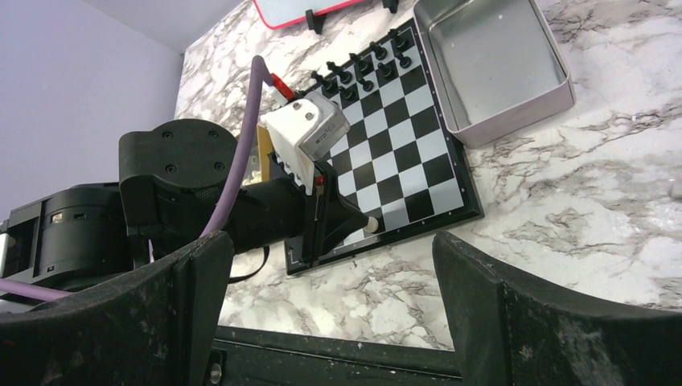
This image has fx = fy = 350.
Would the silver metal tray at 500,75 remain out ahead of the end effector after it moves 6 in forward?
Yes
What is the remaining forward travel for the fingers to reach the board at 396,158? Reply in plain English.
Only counting the approach direction, the board at 396,158 is forward of the fingertip plane by 22.5 cm.
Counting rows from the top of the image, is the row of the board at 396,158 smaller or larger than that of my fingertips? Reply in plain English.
The row number is smaller for the board at 396,158.
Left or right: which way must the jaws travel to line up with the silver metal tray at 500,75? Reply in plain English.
Compared with the jaws, the silver metal tray at 500,75 is off to the right.
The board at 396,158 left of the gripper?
No
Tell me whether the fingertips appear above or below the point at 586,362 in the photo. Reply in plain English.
In the photo, the fingertips are above the point at 586,362.
